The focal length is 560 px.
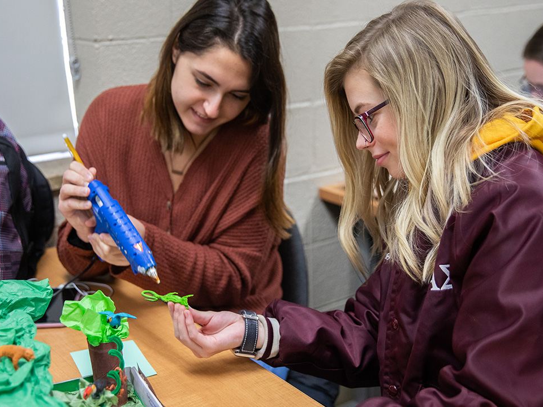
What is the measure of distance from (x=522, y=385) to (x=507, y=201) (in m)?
0.23

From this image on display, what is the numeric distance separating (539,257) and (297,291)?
2.66ft

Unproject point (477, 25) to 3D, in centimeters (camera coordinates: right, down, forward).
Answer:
(85, -74, 233)

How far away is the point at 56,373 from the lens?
0.90m

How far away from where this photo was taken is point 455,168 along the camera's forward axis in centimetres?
83

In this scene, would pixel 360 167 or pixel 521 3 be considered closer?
pixel 360 167

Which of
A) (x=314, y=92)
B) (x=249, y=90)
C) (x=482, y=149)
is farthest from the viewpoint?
(x=314, y=92)

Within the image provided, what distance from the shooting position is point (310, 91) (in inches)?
75.7

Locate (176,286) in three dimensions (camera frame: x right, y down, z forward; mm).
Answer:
(-214, 189, 1254)

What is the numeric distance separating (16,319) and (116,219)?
0.34 metres

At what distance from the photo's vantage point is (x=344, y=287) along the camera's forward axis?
7.46 feet

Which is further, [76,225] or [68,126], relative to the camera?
[68,126]

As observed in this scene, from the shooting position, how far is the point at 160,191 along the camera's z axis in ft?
4.49

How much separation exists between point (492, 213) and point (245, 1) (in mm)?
741

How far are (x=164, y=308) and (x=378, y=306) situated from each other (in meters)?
0.44

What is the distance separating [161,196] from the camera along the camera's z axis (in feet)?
4.50

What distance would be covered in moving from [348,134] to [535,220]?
445 millimetres

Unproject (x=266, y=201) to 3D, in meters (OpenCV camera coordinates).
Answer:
(-0.01, 0.00, 1.36)

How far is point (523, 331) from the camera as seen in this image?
682 mm

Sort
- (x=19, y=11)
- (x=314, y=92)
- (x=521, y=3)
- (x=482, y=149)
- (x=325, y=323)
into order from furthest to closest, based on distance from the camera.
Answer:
(x=521, y=3), (x=314, y=92), (x=19, y=11), (x=325, y=323), (x=482, y=149)

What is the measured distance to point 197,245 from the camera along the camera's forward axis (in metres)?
1.30

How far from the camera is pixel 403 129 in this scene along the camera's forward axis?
866 mm
